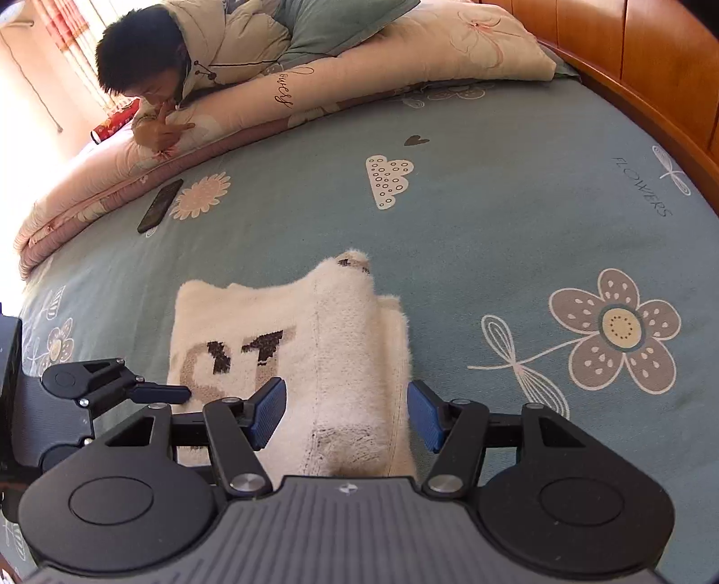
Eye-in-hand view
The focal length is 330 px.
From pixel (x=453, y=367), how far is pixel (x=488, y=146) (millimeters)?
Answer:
368 millimetres.
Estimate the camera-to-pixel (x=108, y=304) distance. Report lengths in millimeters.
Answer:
520 millimetres.
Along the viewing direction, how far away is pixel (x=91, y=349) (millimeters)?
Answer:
466 millimetres.
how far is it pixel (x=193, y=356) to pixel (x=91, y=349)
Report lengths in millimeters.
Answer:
368 millimetres.
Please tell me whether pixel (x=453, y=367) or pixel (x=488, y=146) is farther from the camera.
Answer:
Pixel (x=488, y=146).
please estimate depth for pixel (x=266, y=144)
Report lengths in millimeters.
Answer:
666 millimetres.
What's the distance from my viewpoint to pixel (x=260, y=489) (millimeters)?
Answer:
56 millimetres.
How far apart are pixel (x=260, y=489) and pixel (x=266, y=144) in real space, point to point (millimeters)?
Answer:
748 millimetres.
